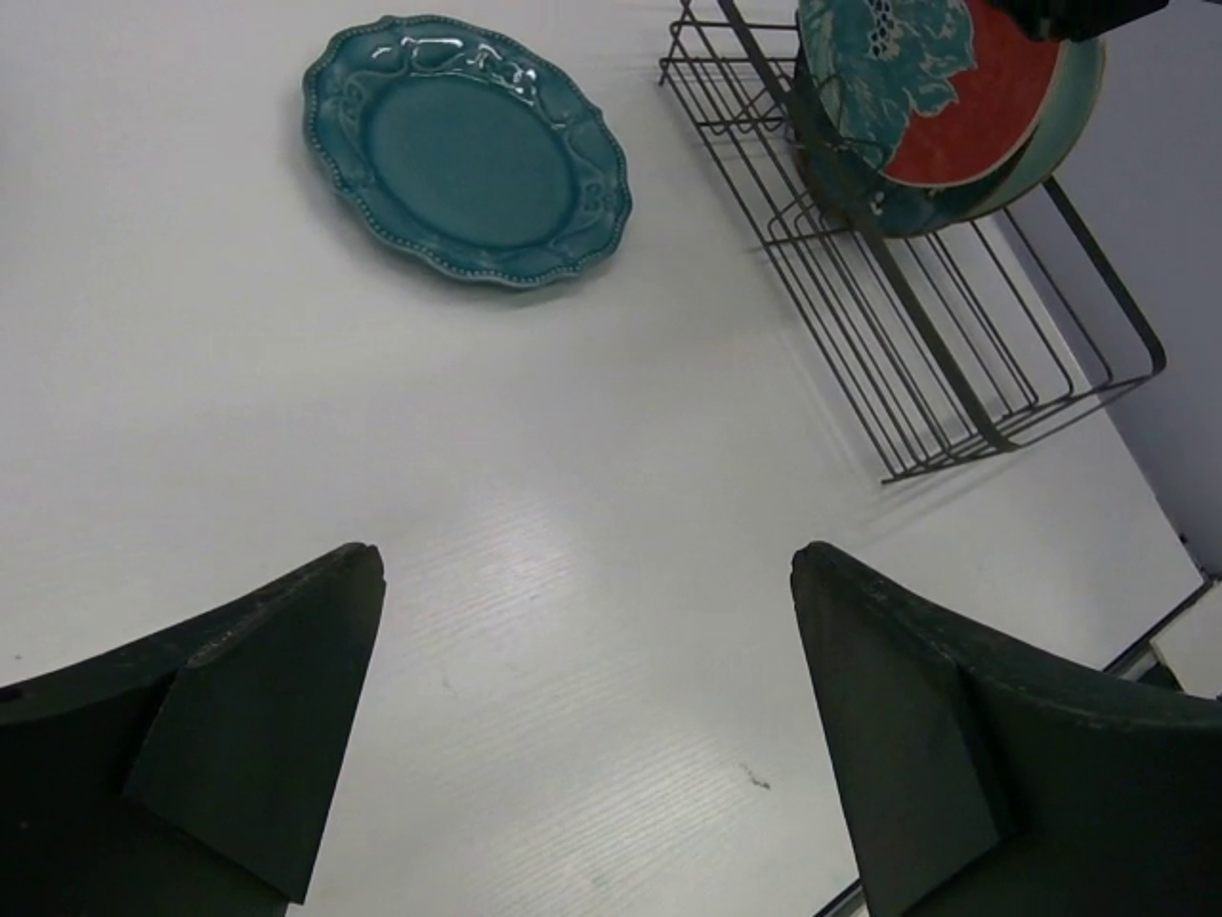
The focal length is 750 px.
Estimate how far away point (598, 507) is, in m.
0.422
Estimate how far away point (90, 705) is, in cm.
6.9
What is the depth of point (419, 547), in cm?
36.9
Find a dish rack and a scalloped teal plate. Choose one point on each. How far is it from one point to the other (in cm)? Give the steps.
Dish rack: at (990, 339), depth: about 66.0 cm
Scalloped teal plate: at (472, 157), depth: about 46.8 cm
Difference in the image plane: about 43.0 cm
Depth difference = 66.0 - 46.8 = 19.2 cm
Straight-line distance = sqrt(difference in the image plane^2 + depth difference^2) = sqrt(43.0^2 + 19.2^2) = 47.1 cm
